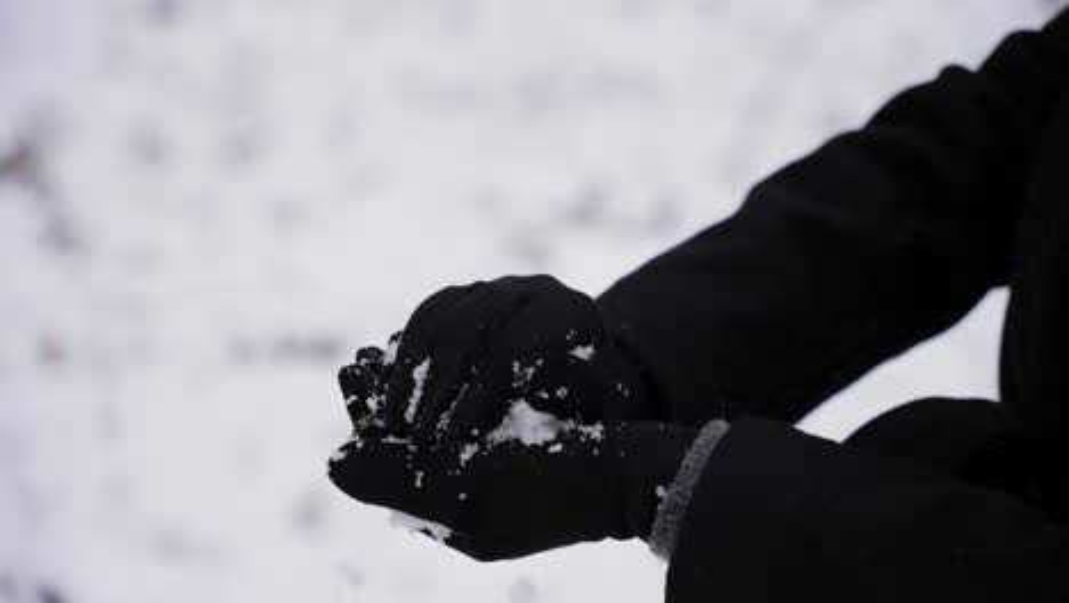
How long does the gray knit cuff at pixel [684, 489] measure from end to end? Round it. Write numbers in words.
eight centimetres
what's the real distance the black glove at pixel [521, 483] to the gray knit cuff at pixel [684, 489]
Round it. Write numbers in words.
ten centimetres
